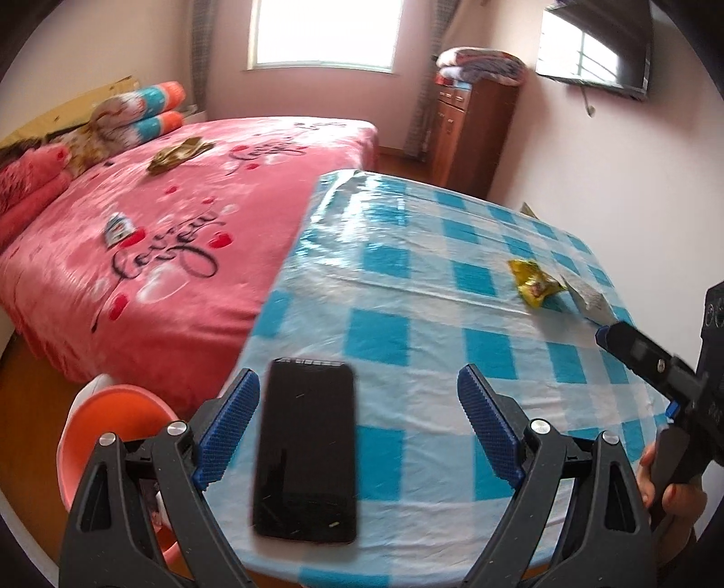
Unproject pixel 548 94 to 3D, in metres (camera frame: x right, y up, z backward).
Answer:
(0.925, 0.976, -0.828)

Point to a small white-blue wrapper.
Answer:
(118, 227)

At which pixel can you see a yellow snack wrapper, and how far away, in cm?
[536, 283], 29.4 cm

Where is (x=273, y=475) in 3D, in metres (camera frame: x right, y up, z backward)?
(-0.054, -0.115, -0.144)

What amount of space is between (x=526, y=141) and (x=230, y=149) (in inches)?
56.74

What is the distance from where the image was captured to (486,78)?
1.053 metres

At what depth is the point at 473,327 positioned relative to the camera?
267 millimetres

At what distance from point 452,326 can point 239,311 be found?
27.6cm

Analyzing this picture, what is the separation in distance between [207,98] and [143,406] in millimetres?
3179

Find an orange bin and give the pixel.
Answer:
(121, 411)

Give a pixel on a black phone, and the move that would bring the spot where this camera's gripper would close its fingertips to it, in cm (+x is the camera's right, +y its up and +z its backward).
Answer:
(307, 448), offset (-3.3, -6.6, -3.1)

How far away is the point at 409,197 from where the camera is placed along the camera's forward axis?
45.4 centimetres

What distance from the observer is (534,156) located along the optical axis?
1057 mm

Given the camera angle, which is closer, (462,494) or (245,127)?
(462,494)

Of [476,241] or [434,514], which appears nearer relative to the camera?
[434,514]

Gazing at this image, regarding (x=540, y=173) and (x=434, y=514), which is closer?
(x=434, y=514)

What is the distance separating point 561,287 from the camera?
0.295 metres

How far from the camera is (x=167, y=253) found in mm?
446

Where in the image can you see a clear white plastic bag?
(588, 293)

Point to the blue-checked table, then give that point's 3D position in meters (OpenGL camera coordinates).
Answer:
(429,272), at (0.084, 0.027, -0.318)

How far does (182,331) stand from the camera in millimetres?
323

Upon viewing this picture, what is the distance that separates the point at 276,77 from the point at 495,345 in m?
2.941

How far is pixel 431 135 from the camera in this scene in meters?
2.118
